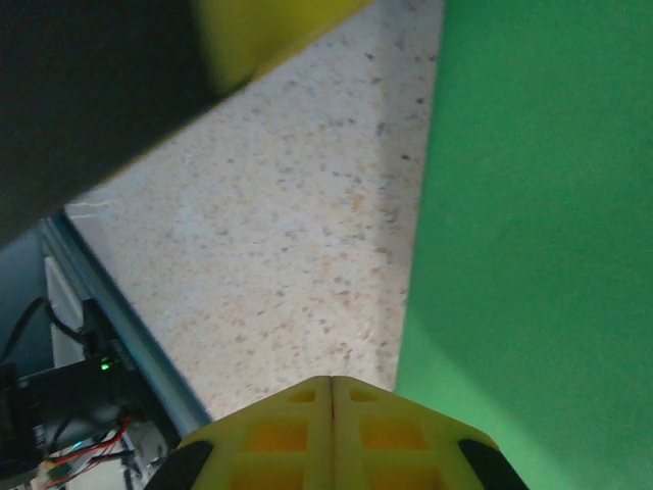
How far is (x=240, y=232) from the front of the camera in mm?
187

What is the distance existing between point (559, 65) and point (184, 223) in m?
0.20

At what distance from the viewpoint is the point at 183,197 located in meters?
0.22

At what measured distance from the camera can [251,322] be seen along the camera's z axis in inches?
7.52

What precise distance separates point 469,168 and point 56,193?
9.3 centimetres

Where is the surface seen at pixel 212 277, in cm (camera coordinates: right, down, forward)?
(-6.1, 1.5, 21.2)

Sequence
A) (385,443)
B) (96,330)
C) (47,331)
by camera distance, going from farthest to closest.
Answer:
1. (47,331)
2. (96,330)
3. (385,443)

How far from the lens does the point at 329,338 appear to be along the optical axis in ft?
0.50

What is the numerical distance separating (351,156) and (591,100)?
0.07 m

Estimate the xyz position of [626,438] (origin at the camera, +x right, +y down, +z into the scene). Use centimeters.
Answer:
(6.5, 4.1, 8.7)

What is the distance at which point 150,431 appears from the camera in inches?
11.75

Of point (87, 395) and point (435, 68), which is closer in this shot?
point (435, 68)

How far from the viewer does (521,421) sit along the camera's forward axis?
0.10 meters

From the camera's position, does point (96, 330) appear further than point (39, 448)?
Yes

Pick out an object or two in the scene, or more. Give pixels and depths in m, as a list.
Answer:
- sheet [532,254]: 0.096 m

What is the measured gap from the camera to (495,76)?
96 mm

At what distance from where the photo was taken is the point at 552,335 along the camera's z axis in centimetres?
9.5
